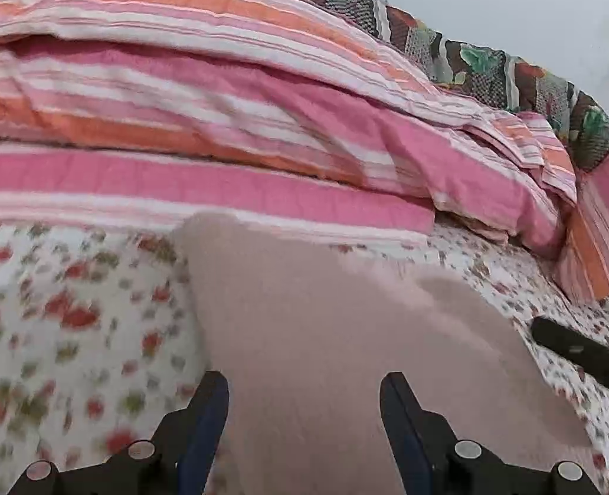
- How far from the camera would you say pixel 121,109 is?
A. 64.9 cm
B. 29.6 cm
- B
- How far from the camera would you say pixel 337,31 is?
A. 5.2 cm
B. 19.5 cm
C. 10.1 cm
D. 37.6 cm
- D
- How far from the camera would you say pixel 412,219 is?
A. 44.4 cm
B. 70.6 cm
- A
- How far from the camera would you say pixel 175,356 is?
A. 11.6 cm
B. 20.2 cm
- B
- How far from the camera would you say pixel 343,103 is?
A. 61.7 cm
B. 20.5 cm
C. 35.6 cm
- C
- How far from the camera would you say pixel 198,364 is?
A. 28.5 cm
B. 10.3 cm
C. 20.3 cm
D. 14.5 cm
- C
